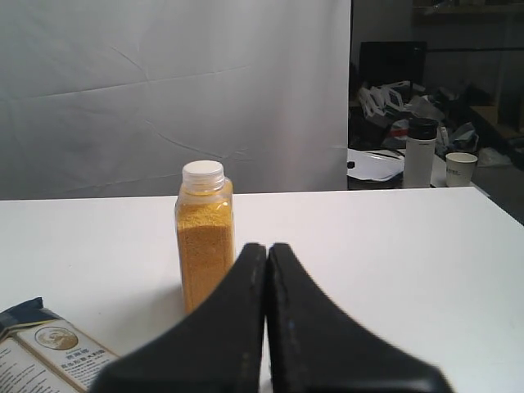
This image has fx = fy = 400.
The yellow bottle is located 10 in from the end effector's fingertips.
